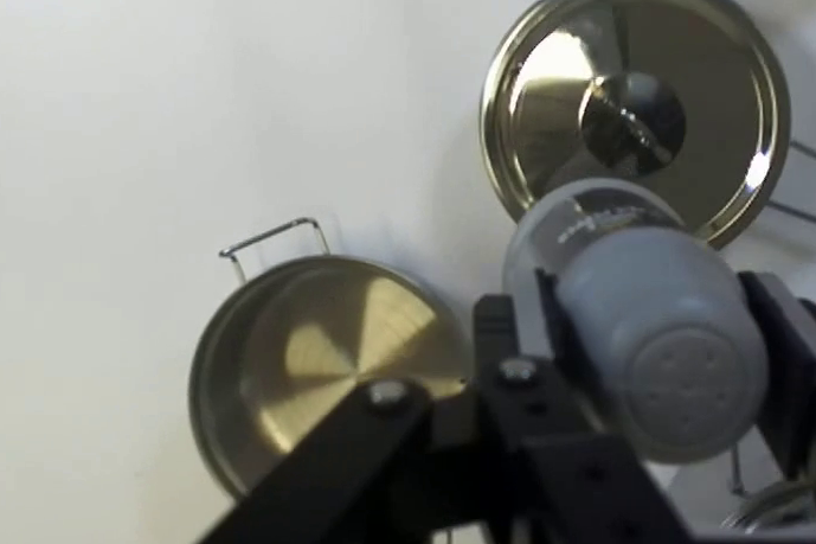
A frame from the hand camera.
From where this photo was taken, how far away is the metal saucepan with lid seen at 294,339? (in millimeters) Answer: 308 millimetres.
